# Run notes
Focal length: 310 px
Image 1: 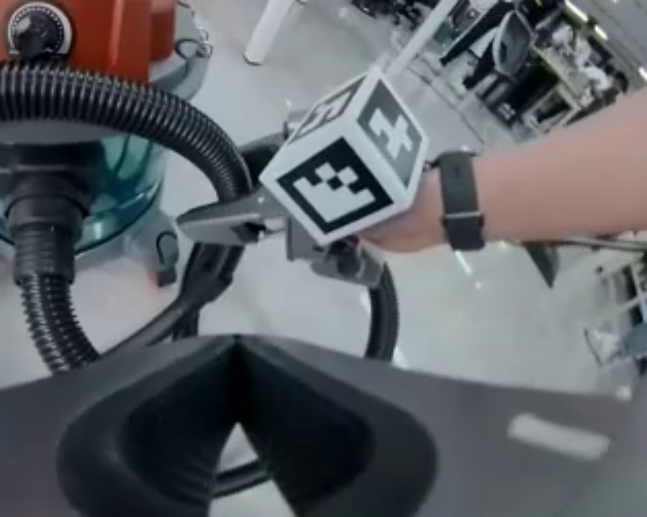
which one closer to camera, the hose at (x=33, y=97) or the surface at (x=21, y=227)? hose at (x=33, y=97)
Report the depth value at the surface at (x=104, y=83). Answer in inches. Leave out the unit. 5.3
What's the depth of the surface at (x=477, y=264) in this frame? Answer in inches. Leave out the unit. 43.4
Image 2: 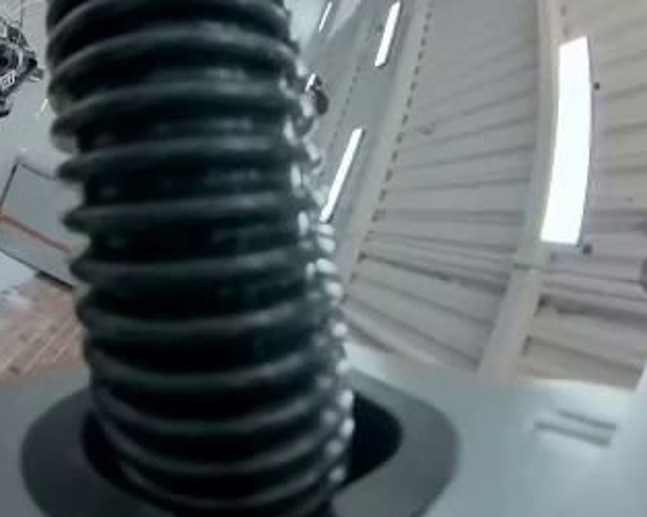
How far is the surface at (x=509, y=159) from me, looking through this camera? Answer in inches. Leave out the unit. 83.8
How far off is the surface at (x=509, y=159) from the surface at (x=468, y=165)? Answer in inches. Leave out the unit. 15.0
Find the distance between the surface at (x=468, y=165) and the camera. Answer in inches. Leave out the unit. 97.2
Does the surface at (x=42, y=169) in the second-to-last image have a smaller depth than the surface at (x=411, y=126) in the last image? yes
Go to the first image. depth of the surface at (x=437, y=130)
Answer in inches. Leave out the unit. 61.5
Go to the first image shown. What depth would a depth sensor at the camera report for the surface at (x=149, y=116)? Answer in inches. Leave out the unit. 6.5
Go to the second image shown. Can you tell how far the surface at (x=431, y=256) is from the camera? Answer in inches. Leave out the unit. 101.7
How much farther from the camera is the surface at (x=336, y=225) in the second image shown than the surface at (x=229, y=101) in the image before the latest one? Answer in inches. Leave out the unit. 119.7
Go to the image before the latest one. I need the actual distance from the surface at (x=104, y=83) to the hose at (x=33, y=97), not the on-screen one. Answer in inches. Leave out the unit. 1.7
